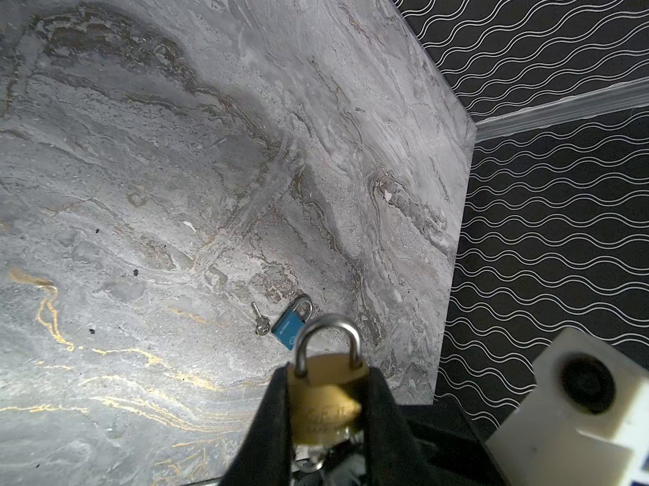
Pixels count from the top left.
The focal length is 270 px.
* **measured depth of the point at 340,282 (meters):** 0.425
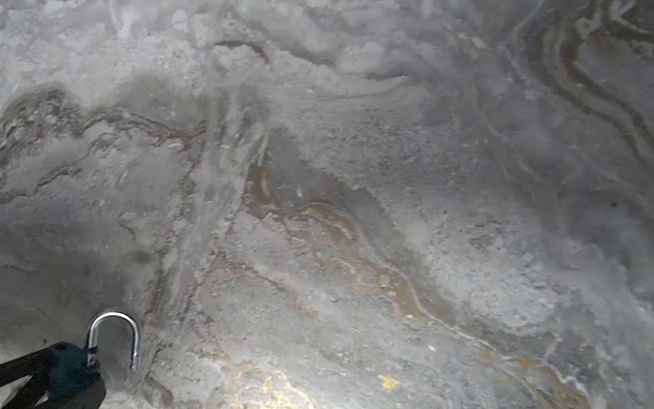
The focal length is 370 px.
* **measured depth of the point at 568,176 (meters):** 0.191
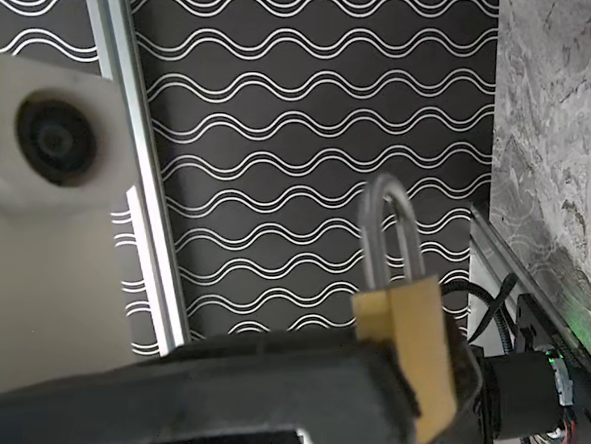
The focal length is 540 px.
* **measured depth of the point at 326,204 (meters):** 0.670
